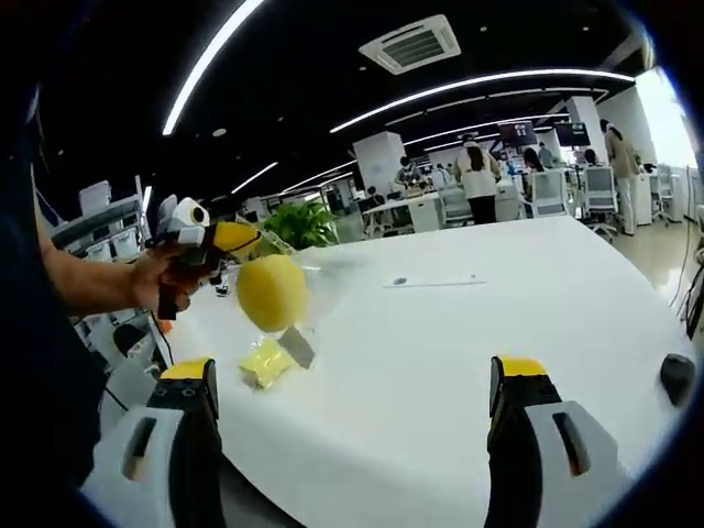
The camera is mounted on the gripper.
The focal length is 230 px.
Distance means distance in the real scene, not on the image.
The distance from the spot at pixel [220, 253] to the spot at pixel [332, 169] is 598.2 cm.
The distance from the spot at pixel [289, 322] to the spot at pixel [172, 197] is 26.4 cm.
The distance from the spot at pixel [444, 191] to the spot at pixel [438, 222] is 47.0 cm.
Of the spot at pixel [343, 329] and the spot at pixel [289, 322], the camera is closer to the spot at pixel [289, 322].
The spot at pixel [444, 191] lies at roughly 305.3 cm from the camera.
